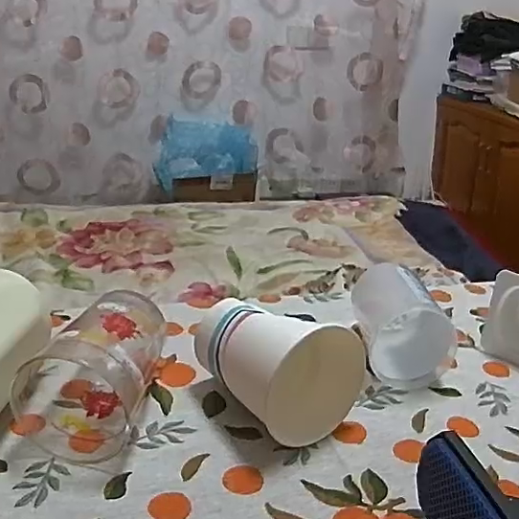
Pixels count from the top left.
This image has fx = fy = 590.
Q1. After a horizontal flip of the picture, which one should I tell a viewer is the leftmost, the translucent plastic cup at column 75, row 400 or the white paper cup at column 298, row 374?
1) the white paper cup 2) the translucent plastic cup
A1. 1)

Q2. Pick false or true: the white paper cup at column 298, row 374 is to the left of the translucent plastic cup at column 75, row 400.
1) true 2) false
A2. 2)

